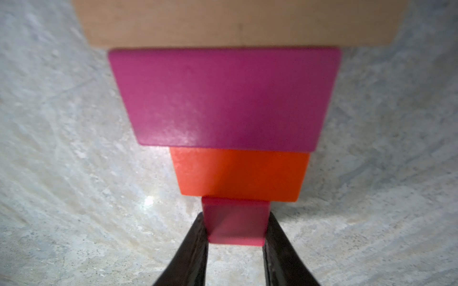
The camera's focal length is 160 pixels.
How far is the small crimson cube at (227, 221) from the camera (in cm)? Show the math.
Physical span ~ 3.2 cm
Edges: (204, 220), (267, 224)
Span in the image = sqrt((267 - 204)**2 + (224 - 220)**2) = 63 px
Depth = focal length * physical span / span in the image = 160 * 3.2 / 63 = 8.1 cm
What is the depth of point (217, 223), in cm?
8.2
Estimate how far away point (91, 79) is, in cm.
6.1
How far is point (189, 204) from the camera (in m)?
0.092
